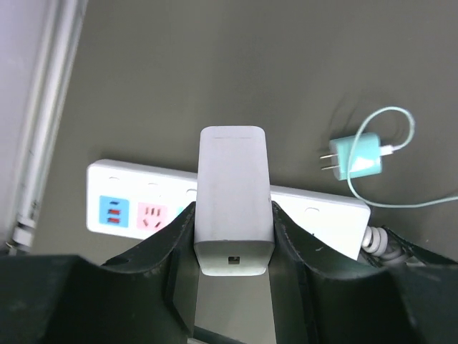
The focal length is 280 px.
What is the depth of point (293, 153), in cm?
31.0
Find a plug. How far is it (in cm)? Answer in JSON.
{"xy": [368, 153], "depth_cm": 28.0}
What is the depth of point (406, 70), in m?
0.284
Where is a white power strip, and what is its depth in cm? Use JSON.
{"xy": [134, 200], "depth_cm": 30.0}
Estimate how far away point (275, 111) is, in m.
0.300
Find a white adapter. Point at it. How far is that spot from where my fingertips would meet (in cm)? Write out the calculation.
Where the fingertips would meet: at (234, 208), depth ≈ 14.9 cm
White adapter: at (234, 218), depth ≈ 10.7 cm
Forward = object depth − fingertip depth = 10.7 − 14.9 = -4.2 cm
Right of the fingertips ≈ 0.0 cm
Down from the fingertips ≈ -0.1 cm
Straight-line distance = √(forward² + right² + down²) = √((-4.2)² + 0.0² + (-0.1)²) = 4.2 cm
